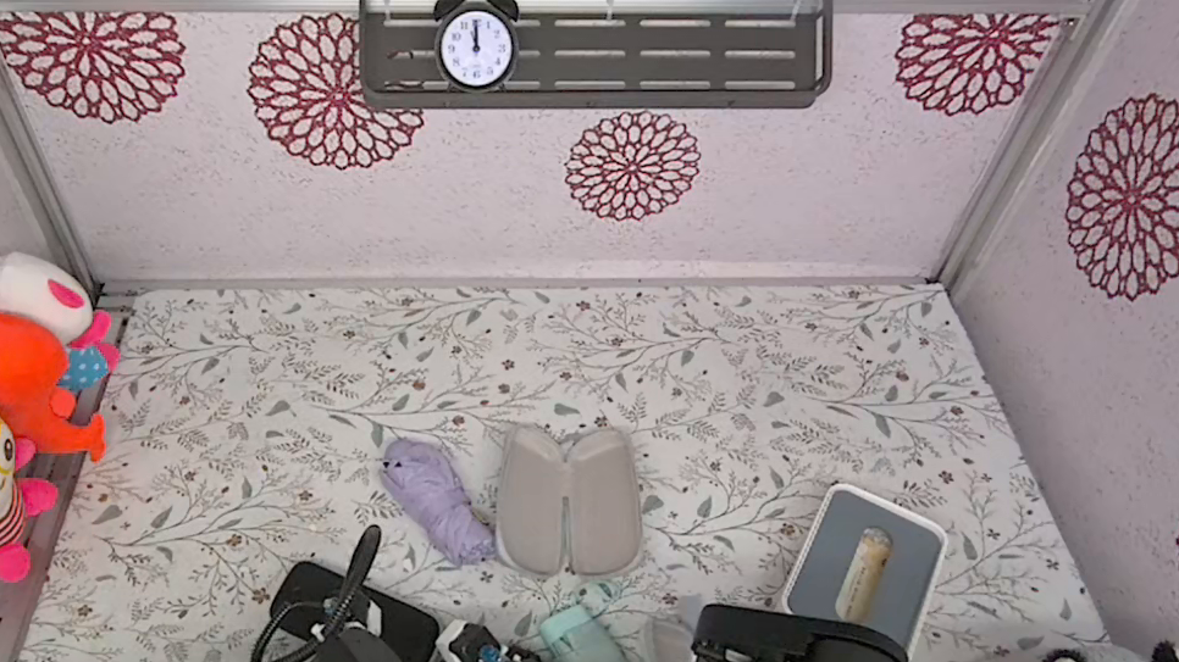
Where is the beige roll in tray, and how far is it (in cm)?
(868, 567), 94.7 cm
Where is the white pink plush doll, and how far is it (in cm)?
(32, 290), 96.3 cm
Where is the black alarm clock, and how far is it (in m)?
(476, 49), 0.921 m
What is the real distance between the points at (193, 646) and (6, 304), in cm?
41.1
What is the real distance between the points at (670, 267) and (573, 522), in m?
0.46
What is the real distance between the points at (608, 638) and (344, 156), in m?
0.65
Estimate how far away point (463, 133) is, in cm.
111.3
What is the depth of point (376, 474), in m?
1.04
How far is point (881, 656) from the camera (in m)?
0.53
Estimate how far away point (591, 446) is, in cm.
105.8
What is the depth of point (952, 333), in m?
1.20
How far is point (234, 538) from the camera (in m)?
1.00
